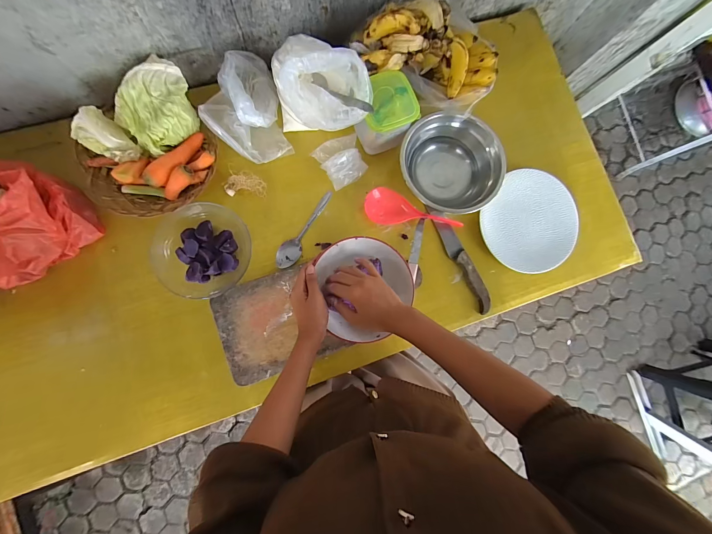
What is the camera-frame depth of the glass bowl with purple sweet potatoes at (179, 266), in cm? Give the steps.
Edge pixels: (150, 250), (251, 250)
Physical size across the view ≈ 17.7 cm
Size in pixels = 251 - 150 = 101 px
Focal length ≈ 310 px
Distance from the camera = focal length × physical size / size in pixels = 310 × 17.7 / 101 = 54.3 cm
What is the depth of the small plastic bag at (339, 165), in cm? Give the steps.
Edge pixels: (313, 157), (356, 134)
Physical size across the view ≈ 9.2 cm
Size in pixels = √((356 - 313)² + (157 - 134)²) = 49 px
Distance from the camera = focal length × physical size / size in pixels = 310 × 9.2 / 49 = 58.2 cm
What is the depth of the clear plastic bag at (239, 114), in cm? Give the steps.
Edge pixels: (227, 51), (259, 163)
Physical size across the view ≈ 20.9 cm
Size in pixels = √((259 - 227)² + (163 - 51)²) = 116 px
Distance from the camera = focal length × physical size / size in pixels = 310 × 20.9 / 116 = 55.9 cm
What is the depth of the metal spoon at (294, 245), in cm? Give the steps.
Edge pixels: (332, 194), (275, 260)
Physical size across the view ≈ 16.2 cm
Size in pixels = √((332 - 275)² + (260 - 194)²) = 87 px
Distance from the camera = focal length × physical size / size in pixels = 310 × 16.2 / 87 = 57.7 cm
